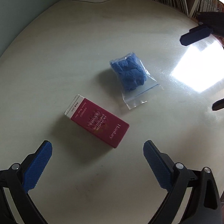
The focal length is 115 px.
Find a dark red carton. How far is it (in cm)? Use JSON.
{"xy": [98, 122], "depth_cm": 11.2}
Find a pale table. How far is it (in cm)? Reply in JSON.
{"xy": [78, 190], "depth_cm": 11.9}
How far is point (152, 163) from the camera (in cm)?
8.6
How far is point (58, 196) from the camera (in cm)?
11.8
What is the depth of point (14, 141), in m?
0.141
